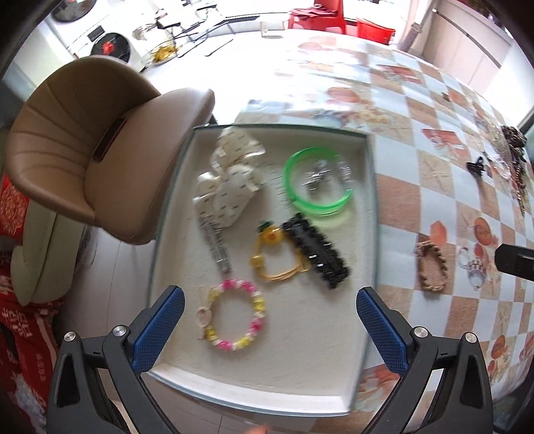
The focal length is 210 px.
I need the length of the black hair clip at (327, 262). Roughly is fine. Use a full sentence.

The overall length of the black hair clip at (327, 262) works out to 8cm.

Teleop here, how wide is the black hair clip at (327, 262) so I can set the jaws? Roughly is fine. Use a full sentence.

Side to side, the width of the black hair clip at (327, 262) is about 3cm.

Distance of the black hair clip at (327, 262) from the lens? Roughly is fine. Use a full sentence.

The camera sees the black hair clip at (327, 262) at a depth of 19cm.

